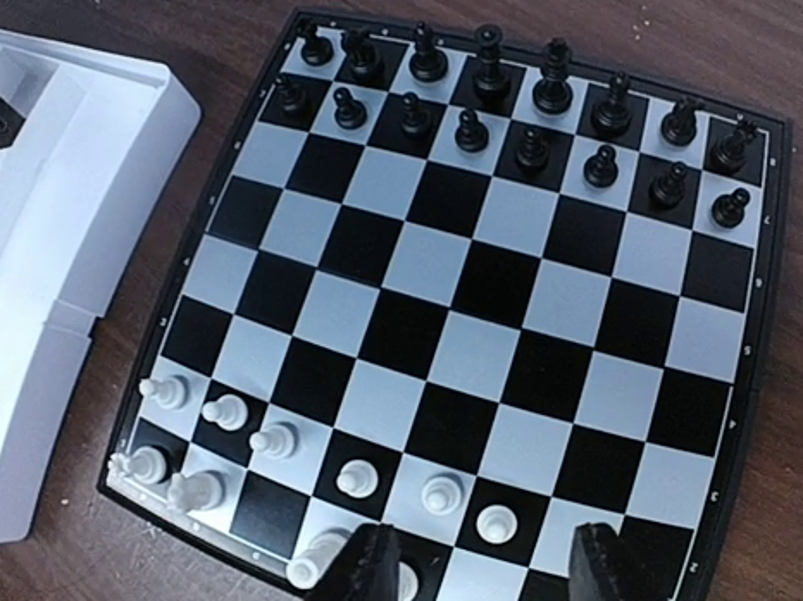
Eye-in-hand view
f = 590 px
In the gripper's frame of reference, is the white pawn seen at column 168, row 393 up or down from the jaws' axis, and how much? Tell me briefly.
Go 6.9 centimeters down.

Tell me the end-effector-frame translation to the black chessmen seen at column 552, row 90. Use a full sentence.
That's 3.4 centimeters to the right, 4.5 centimeters up and 20.9 centimeters forward.

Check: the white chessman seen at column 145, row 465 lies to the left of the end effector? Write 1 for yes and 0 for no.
1

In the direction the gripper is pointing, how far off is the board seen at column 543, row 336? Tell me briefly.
14.3 centimeters more.

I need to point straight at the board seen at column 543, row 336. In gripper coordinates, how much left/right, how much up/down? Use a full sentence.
It's 2.7 centimeters to the right and 4.6 centimeters down in the gripper's frame.

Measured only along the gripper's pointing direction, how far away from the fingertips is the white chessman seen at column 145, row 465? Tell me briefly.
10.0 centimeters ahead.

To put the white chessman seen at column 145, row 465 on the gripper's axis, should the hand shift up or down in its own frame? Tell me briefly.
Move the gripper down.

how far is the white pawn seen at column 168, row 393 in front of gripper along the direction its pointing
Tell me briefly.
12.3 centimeters or so.

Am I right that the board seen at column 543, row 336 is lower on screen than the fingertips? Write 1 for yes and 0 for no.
0.

